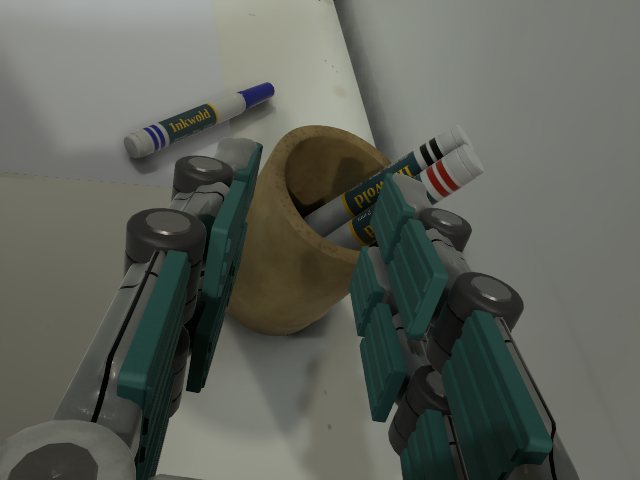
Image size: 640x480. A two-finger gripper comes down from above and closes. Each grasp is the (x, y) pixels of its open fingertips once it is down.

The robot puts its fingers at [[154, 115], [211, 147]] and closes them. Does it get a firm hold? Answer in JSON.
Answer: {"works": true}

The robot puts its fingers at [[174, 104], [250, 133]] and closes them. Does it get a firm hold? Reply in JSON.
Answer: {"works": true}

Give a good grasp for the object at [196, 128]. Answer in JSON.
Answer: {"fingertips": [[191, 102], [223, 139]]}

